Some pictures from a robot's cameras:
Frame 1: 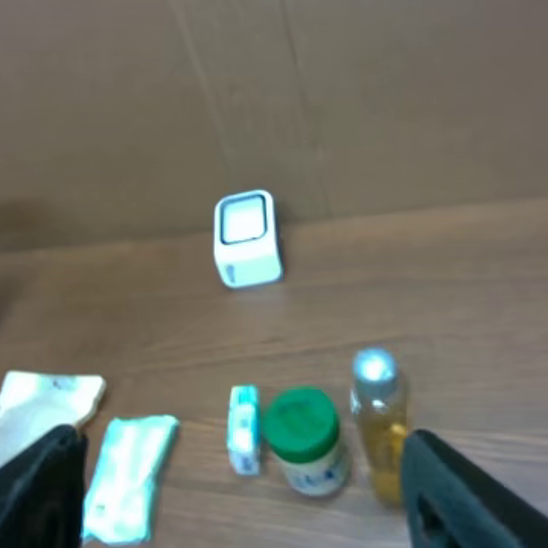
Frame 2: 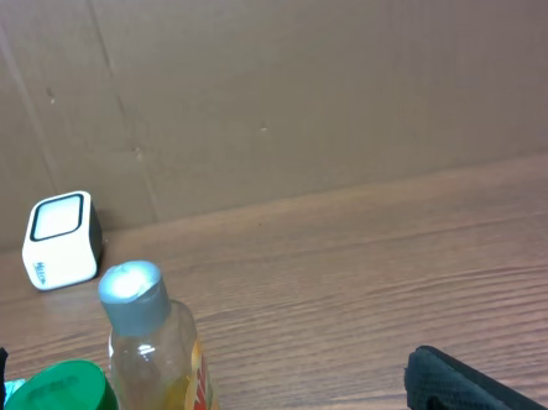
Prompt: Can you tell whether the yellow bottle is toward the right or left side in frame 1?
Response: right

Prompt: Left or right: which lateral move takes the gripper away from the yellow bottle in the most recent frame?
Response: right

